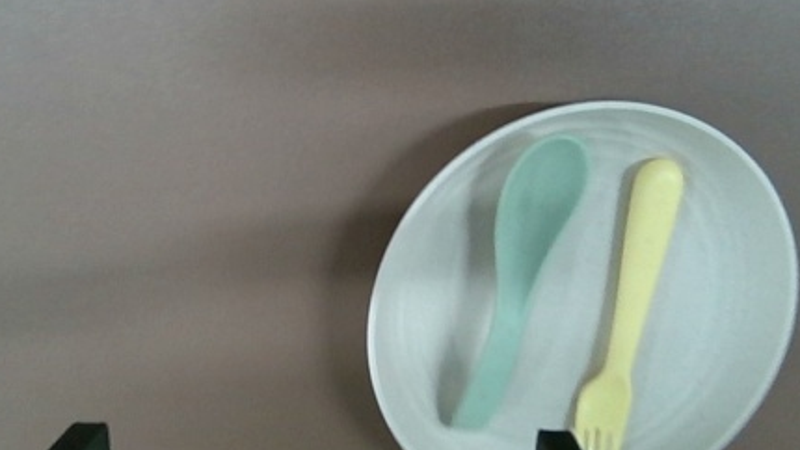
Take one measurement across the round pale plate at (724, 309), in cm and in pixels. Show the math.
True size ~ 19.7 cm
Edge pixels: (369, 328), (797, 286)
Size in the image = sqrt((797 - 369)**2 + (328 - 286)**2) = 430 px
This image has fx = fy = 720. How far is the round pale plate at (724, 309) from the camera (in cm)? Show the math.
Depth = focal length * true size / size in the image = 720 * 19.7 / 430 = 33.0 cm
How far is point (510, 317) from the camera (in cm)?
32.2
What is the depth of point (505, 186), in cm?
30.6
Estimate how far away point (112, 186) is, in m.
0.301
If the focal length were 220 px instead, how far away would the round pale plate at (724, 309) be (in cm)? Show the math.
Depth = focal length * true size / size in the image = 220 * 19.7 / 430 = 10.1 cm
